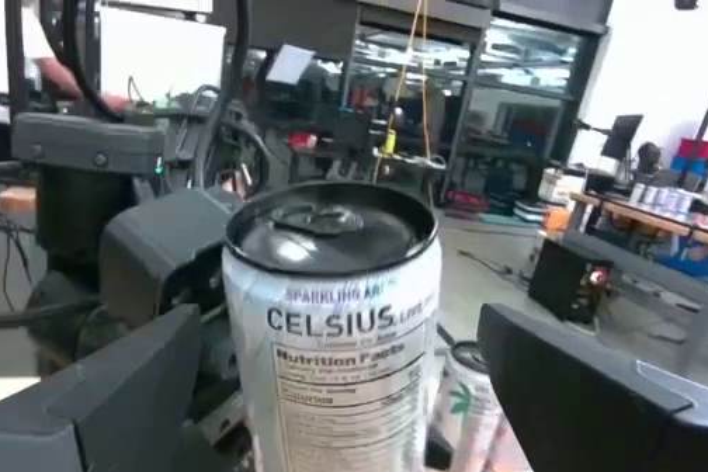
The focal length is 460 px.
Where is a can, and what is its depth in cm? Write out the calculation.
Position in the image: (333, 250)
Edge pixels: (235, 343), (434, 343)
Apparent span = 434 - 235 = 199 px
True span ≈ 5.4 cm
Depth = focal length · true span / apparent span = 460 · 5.4 / 199 = 12.5 cm
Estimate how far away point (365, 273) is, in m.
0.109
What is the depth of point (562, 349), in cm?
7.9
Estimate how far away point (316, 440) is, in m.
0.123
